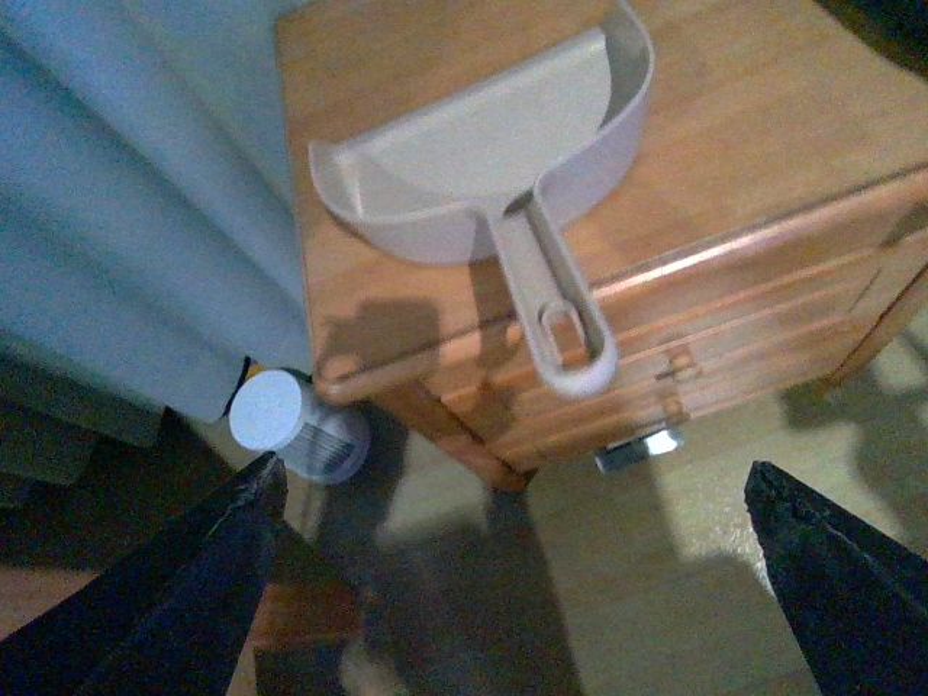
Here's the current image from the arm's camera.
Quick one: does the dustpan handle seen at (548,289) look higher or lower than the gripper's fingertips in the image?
higher
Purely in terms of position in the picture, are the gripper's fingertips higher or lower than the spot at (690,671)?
higher
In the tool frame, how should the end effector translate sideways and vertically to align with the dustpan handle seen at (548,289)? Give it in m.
0.028 m right, 0.031 m down
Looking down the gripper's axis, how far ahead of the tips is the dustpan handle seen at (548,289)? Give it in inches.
6.1 in
